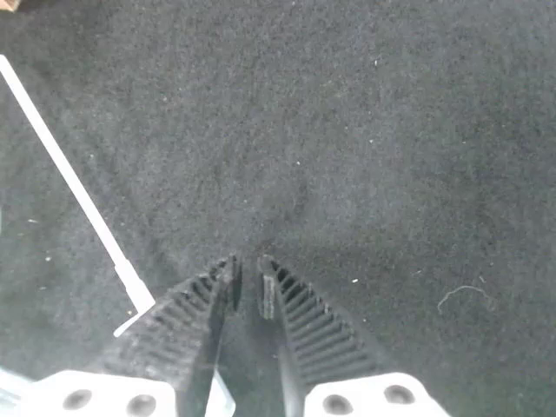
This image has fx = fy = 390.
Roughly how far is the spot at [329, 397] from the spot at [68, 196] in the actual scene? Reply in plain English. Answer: Roughly 12.2 cm in a straight line.
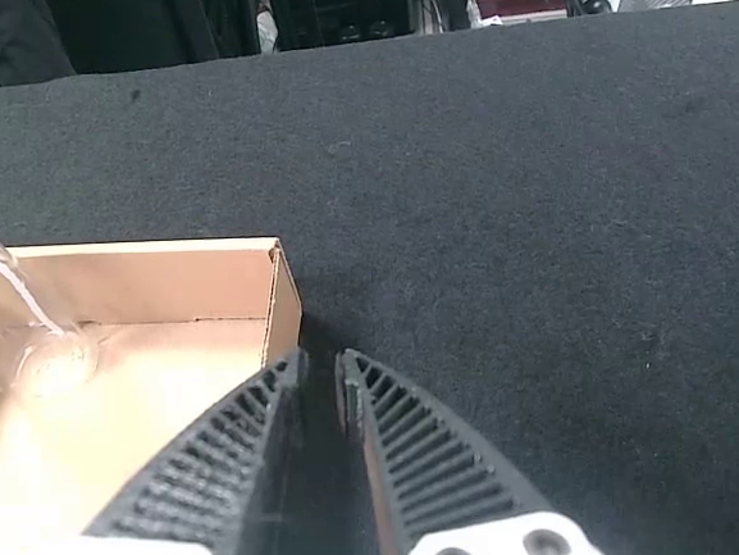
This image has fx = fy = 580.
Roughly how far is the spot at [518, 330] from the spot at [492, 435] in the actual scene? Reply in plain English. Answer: Roughly 5.1 cm in a straight line.
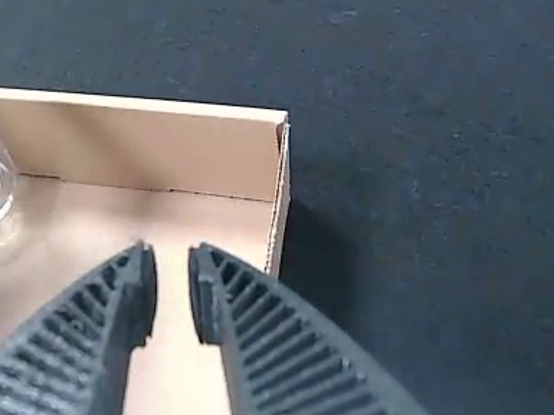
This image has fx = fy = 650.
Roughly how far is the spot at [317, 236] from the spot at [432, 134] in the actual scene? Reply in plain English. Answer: Roughly 7.4 cm in a straight line.
